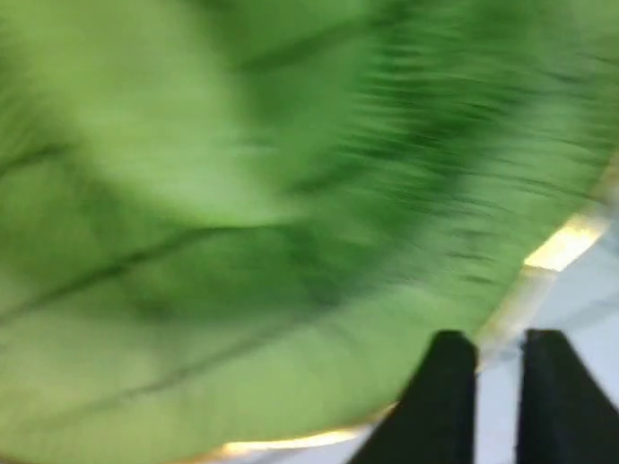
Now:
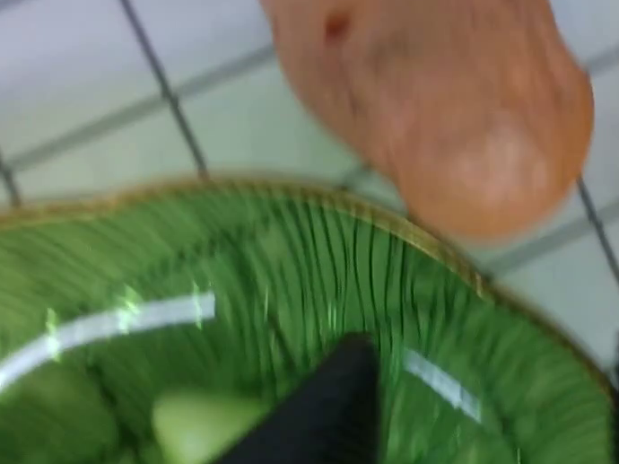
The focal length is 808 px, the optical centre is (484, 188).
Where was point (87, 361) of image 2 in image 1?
out of view
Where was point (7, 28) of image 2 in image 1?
out of view
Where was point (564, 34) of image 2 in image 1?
out of view
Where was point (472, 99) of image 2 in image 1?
out of view
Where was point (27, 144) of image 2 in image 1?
out of view
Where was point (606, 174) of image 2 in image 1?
out of view
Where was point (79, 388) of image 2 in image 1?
out of view
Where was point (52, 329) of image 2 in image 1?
out of view
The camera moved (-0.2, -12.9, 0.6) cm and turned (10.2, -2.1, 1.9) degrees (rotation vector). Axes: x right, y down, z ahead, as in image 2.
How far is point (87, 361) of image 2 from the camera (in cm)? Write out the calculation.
Match in image 1: out of view, so can't triangulate
Depth by eye ≈ 21.0 cm
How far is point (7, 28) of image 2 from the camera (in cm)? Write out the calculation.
Match in image 1: out of view, so can't triangulate
Depth by eye ≈ 20.7 cm
